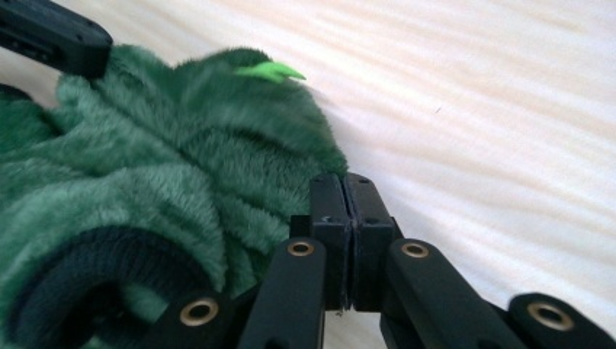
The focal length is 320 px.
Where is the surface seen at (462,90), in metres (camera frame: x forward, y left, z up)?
(0.167, -0.083, 0.044)

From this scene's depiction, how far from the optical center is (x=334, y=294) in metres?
0.08

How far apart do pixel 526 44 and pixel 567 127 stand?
0.06 metres

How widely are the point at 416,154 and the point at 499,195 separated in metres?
0.04

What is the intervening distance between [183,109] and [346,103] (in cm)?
8.6

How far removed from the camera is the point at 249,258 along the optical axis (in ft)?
0.35

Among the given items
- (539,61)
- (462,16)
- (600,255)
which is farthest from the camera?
(462,16)

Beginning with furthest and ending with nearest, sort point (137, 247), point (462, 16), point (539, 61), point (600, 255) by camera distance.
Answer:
point (462, 16), point (539, 61), point (600, 255), point (137, 247)

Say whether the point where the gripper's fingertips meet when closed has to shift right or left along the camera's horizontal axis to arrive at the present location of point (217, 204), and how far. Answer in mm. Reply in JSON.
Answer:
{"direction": "left", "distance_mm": 40}

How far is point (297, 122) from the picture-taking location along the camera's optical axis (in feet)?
0.36

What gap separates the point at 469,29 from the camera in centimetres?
18.9

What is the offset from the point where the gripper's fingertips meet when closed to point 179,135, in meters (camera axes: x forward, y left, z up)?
(0.005, 0.056, 0.021)

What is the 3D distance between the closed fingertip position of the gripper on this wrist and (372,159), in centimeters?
4.8

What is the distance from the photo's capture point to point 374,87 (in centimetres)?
17.4

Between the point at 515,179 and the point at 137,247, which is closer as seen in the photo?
the point at 137,247

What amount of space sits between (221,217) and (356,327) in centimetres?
6.5

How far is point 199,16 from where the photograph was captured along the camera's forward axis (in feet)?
0.72

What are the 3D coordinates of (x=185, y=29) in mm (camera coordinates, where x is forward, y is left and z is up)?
(215, 84, 99)

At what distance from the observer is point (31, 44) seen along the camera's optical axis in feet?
0.46

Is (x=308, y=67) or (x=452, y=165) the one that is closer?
(x=452, y=165)

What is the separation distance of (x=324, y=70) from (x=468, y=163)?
9.3 centimetres

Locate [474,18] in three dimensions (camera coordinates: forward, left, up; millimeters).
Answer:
(194, -103, 97)

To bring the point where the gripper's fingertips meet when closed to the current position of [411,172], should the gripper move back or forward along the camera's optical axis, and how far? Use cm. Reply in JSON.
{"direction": "forward", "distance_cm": 3.5}

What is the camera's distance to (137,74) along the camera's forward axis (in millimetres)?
125

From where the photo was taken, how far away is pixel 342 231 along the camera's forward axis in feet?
0.24

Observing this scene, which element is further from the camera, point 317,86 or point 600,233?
point 317,86

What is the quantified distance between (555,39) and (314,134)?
0.552 feet
